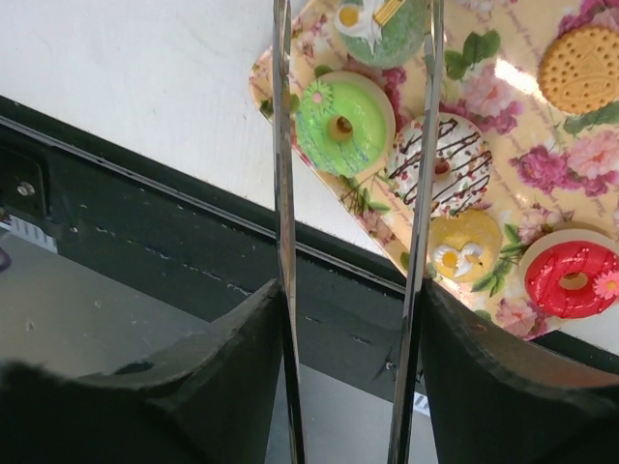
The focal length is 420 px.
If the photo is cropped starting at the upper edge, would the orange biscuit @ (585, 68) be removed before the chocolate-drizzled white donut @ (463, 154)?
Yes

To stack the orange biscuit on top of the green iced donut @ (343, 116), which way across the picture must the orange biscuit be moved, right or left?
Left

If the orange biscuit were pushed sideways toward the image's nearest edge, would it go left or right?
Right

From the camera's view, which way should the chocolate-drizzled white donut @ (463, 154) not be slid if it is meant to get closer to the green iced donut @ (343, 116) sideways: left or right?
Right

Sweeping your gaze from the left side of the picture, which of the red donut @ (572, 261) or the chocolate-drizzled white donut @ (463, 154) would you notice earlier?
The chocolate-drizzled white donut

